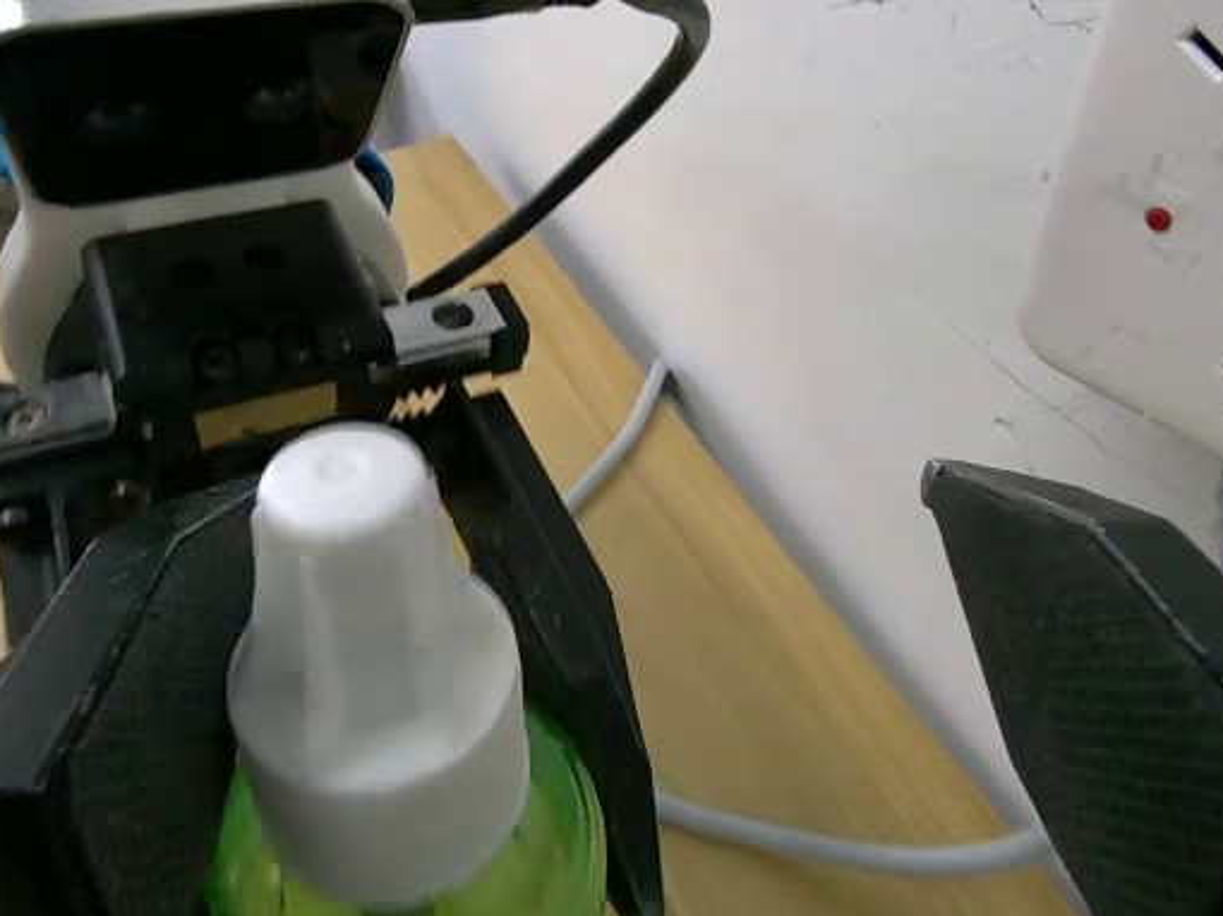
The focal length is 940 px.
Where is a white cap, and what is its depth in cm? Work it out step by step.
Pixel: (372, 684)
Edge pixels: (229, 694), (513, 637)
Span in the image = sqrt((513 - 229)**2 + (694 - 637)**2) = 290 px
True span ~ 2.4 cm
Distance = focal length * true span / span in the image = 940 * 2.4 / 290 = 7.8 cm
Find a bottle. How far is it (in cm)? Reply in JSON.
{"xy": [416, 828], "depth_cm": 7.5}
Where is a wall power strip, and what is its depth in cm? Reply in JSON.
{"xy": [1161, 284], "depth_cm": 14.8}
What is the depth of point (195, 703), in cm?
7.7
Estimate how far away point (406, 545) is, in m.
0.069
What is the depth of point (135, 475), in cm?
12.0
